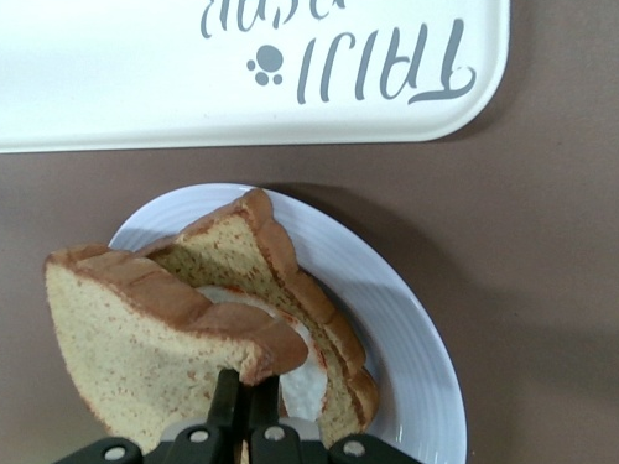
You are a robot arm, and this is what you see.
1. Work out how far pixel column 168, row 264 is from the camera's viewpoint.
22.7 centimeters
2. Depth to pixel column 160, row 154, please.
27.4 centimeters
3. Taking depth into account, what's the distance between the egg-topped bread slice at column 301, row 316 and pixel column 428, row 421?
7.2 centimeters
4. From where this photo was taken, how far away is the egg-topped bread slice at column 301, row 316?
21.5 centimeters
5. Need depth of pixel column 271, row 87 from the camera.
23.3 centimeters
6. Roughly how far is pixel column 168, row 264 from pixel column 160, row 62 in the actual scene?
11.3 centimeters
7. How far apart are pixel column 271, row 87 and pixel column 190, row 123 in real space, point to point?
5.5 centimeters
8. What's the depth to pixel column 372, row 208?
23.1 centimeters
